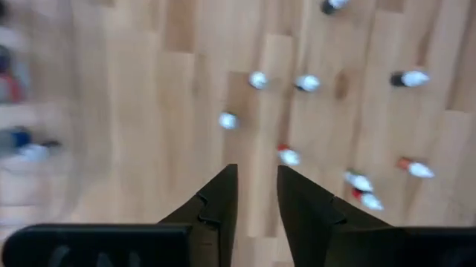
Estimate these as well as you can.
Distance between end-effector fingertips and the small bottle located at 417,169? A rough figure will do. Write numbers in words.
Answer: Thirty centimetres.
